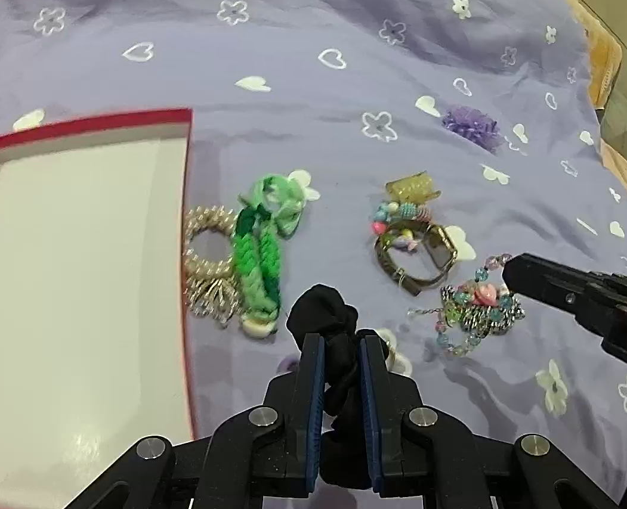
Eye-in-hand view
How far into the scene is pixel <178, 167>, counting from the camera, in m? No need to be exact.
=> Looks like 0.27 m.
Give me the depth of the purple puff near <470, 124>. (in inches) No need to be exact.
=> Estimated at 16 in.
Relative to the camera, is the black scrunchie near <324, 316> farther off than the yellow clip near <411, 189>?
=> nope
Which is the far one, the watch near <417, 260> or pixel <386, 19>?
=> pixel <386, 19>
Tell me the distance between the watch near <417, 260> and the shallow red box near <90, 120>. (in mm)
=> About 292 mm, straight-line.
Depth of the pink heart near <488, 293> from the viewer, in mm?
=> Looks like 261 mm.
